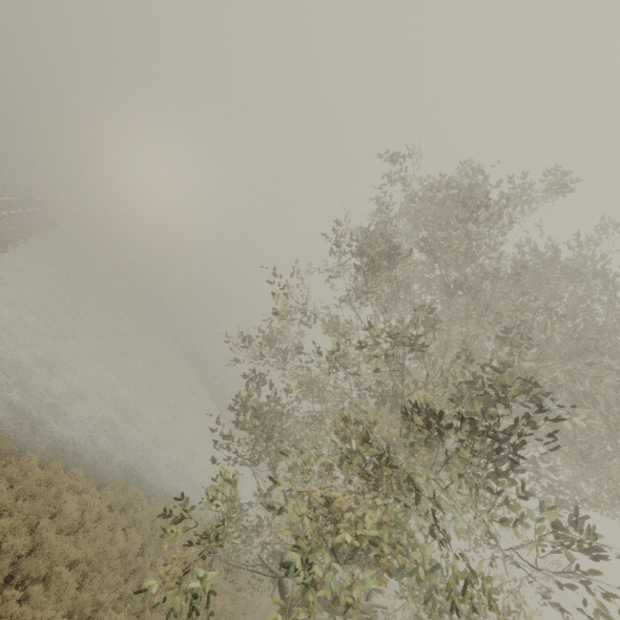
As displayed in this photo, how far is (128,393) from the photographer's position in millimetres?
23722

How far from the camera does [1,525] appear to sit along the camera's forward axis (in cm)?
827

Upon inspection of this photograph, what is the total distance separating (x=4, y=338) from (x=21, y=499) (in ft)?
35.0

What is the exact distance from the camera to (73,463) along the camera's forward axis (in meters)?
12.8

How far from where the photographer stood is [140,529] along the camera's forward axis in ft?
40.3

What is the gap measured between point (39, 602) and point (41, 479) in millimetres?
4521

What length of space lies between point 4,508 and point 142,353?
1124 inches

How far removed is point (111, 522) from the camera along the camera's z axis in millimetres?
11323

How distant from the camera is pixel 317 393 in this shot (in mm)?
13891

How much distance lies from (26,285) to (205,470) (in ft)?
61.6

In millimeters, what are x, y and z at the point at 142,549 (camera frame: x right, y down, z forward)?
(-5916, 8458, 12144)

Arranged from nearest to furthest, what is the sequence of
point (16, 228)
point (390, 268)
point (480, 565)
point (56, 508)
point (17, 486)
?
point (480, 565)
point (390, 268)
point (17, 486)
point (56, 508)
point (16, 228)

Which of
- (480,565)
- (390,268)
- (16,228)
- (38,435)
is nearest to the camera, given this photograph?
(480,565)

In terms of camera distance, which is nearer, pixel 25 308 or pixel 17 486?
pixel 17 486

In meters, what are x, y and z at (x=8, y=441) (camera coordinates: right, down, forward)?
(-9.76, 4.28, 11.21)

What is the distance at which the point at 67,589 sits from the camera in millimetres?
8270

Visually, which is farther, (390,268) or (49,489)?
(49,489)

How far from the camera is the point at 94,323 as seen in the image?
1223 inches

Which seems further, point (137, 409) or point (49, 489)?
point (137, 409)

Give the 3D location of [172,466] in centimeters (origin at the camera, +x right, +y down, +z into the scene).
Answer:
(-789, 900, 1972)

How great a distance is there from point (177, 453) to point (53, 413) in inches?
357
